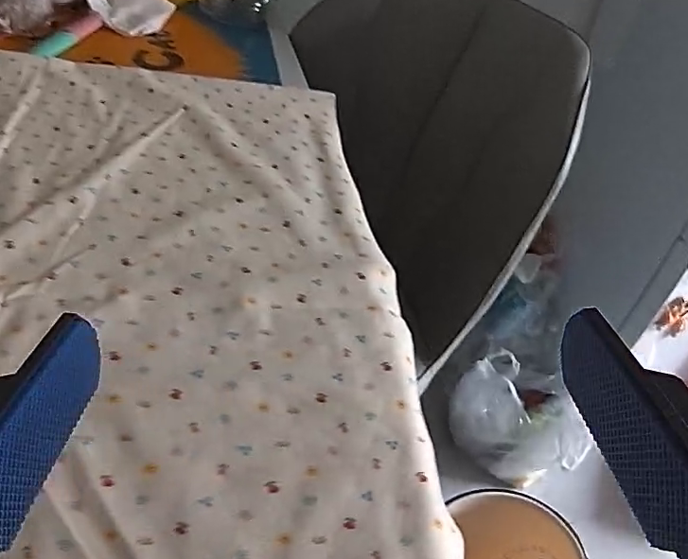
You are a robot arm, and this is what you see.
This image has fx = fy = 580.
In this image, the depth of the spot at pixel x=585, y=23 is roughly 115cm.
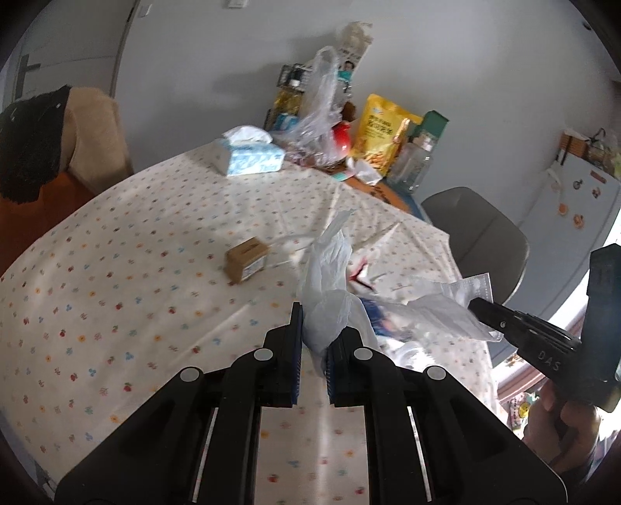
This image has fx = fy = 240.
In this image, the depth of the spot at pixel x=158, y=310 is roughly 19cm.
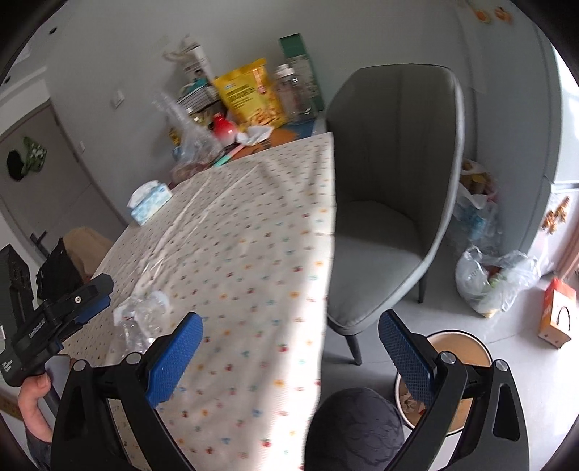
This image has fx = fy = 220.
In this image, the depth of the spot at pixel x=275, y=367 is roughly 17cm.
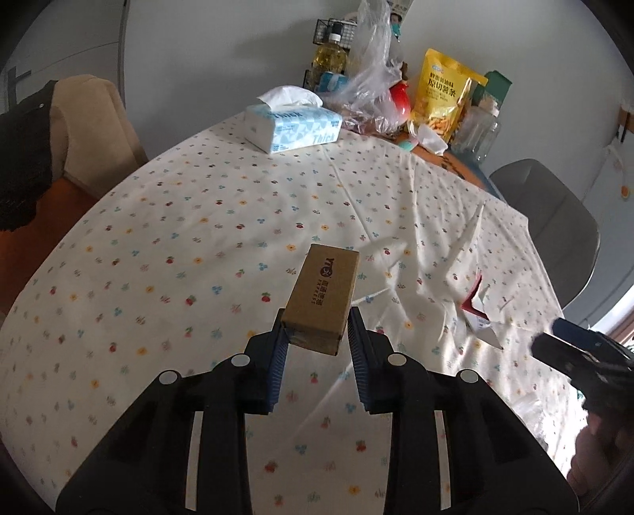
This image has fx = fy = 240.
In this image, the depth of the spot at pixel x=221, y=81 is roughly 82cm.
